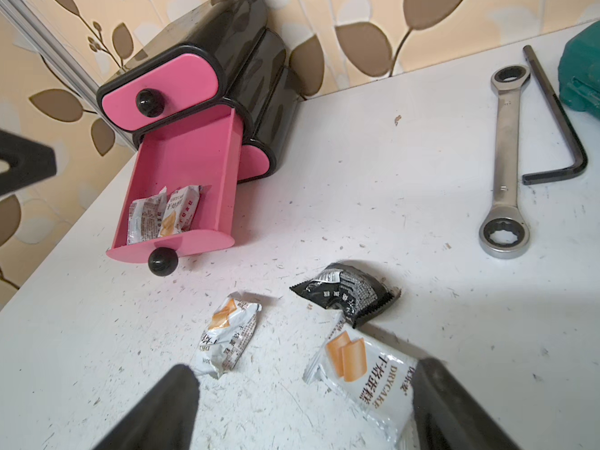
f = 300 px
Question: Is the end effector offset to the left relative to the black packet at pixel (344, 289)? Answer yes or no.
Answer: yes

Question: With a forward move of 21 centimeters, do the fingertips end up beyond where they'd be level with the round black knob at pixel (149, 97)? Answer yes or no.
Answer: no

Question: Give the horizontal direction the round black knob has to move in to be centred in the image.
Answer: right

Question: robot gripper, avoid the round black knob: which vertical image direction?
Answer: down

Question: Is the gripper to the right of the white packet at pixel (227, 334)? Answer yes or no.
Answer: yes

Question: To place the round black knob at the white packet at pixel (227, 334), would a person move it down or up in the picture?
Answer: down

